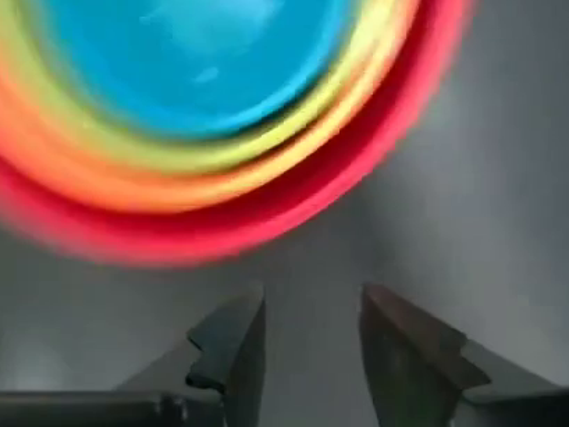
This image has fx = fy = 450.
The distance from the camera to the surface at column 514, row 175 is 0.32m.
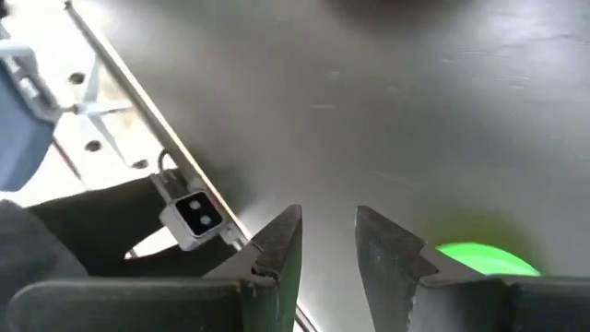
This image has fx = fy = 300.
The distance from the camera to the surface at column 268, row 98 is 0.30m.
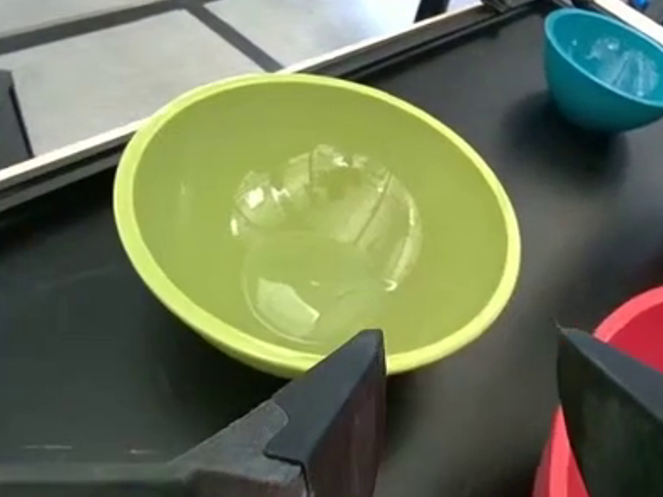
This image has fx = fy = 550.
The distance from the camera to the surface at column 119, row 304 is 0.31m.
